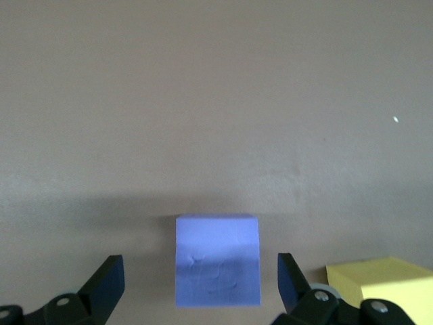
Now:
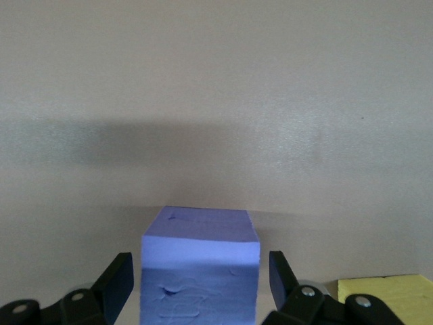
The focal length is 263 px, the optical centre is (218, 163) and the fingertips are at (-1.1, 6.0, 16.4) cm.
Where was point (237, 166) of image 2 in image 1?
[236, 180]
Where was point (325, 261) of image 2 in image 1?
[313, 250]
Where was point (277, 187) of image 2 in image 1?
[268, 193]
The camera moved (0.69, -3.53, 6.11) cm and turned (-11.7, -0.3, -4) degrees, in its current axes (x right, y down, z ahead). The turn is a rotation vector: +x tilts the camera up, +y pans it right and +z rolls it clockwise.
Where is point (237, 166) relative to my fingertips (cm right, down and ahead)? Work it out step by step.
Match in image 1: (236, 180)
Lens distortion: small
Without the rotation = (236, 180) rotated by (11.7, 0.3, 4) degrees = (238, 127)
Disparity in y = 127 - 166 = -39 px
Pixels from centre = 127 - 163 = -36 px
Depth = (focal length × move down - pixels from centre × move ahead) / disparity = (263 × (-3.53) - (-36) × 6.11) / (-39) = (-928.39 - (-219.96)) / (-39) = -708.43 / (-39) = 18.2 cm
Right of the camera = (x - centre x) × depth / focal length = (237 - 218) × 18.2 / 263 = 1.3 cm
Down from the camera = (y - centre y) × depth / focal length = (166 - 163) × 18.2 / 263 = 0.2 cm
From the fingertips = (right, down, depth) - fingertips = (1.3, 0.2, 18.2) - (-1.1, 6.0, 16.4) = (2.4, -5.8, 1.8) cm
Would closing now pinch that exact spot? no
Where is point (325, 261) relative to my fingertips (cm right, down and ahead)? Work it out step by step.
Match in image 1: (313, 250)
Lens distortion: small
Without the rotation = (313, 250) rotated by (11.7, 0.3, 4) degrees = (306, 200)
Disparity in y = 200 - 261 = -61 px
Pixels from centre = 200 - 163 = 37 px
Depth = (focal length × move down - pixels from centre × move ahead) / disparity = (263 × (-3.53) - 37 × 6.11) / (-61) = (-928.39 - 226.07) / (-61) = -1154.46 / (-61) = 18.9 cm
Right of the camera = (x - centre x) × depth / focal length = (325 - 218) × 18.9 / 263 = 7.7 cm
Down from the camera = (y - centre y) × depth / focal length = (261 - 163) × 18.9 / 263 = 7.0 cm
From the fingertips = (right, down, depth) - fingertips = (7.7, 7.0, 18.9) - (-1.1, 6.0, 16.4) = (8.8, 1.0, 2.5) cm
Would closing now pinch that exact spot? no
